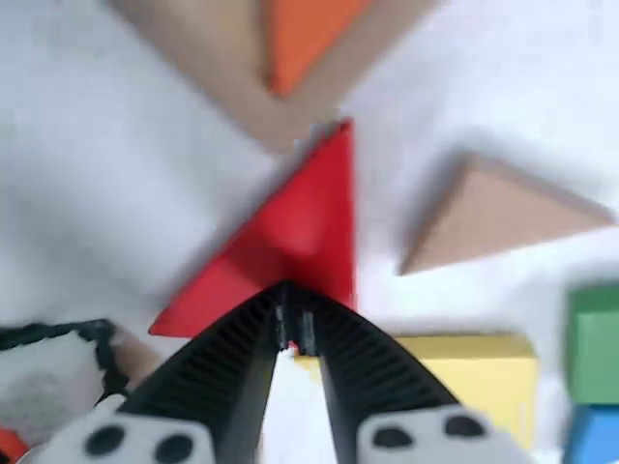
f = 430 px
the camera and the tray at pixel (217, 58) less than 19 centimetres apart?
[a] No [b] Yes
b

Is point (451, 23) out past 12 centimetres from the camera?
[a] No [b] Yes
a

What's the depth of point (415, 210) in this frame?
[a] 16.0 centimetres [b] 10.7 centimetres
b

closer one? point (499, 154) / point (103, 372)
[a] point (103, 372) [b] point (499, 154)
b

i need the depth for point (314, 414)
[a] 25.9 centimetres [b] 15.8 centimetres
b

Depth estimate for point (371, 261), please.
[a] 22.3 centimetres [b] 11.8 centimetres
b

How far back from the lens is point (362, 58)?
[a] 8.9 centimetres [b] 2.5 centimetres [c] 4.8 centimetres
a

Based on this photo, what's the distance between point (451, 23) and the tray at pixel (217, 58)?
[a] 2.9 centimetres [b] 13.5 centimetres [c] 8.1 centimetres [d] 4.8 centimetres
d

